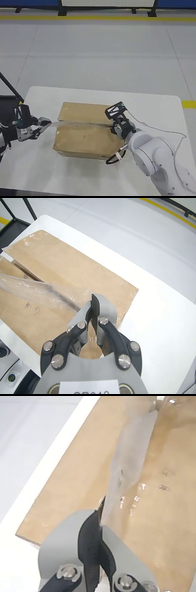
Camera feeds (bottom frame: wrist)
**Distance of the surface at <35, 408> relative to the surface at <167, 548> (centimeters)?**
around 182.6 cm

**Tell me the distance from the camera to the surface at <25, 419>. (Unit: centimeters)**
around 174.3 cm

**In this picture, how far from the camera is the surface at <146, 515> (centimeters)?**
around 25.0 cm

